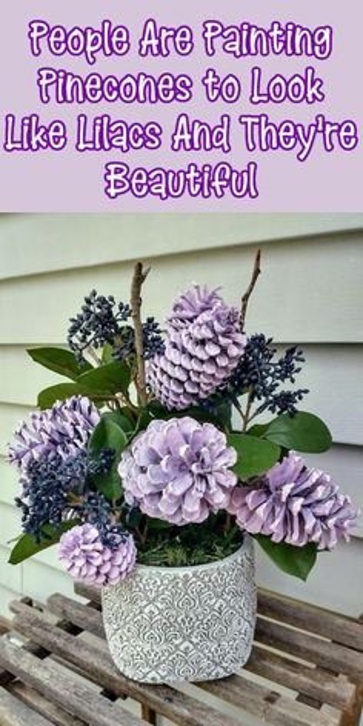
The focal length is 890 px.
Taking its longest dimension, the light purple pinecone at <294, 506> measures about 11.0 centimeters.
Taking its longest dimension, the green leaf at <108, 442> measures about 7.6 centimeters.
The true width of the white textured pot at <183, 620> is 13.7 centimeters.
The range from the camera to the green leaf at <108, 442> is 80.6 centimeters.
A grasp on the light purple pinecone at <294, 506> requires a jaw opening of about 7.4 centimeters.
